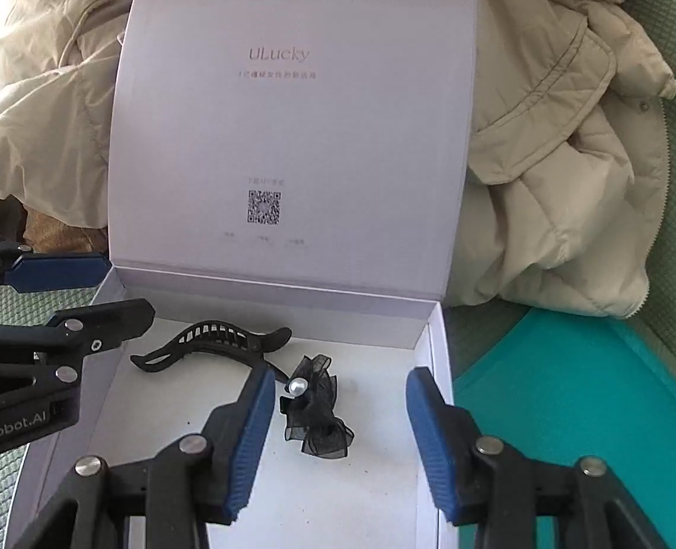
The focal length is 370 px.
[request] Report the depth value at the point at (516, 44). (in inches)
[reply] 9.2
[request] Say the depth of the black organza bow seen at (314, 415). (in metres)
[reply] 0.187
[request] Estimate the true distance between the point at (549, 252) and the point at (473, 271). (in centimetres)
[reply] 5.8
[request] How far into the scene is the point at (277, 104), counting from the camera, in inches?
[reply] 7.3
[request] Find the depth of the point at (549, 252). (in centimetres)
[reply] 22.4
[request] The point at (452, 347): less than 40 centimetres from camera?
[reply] Yes
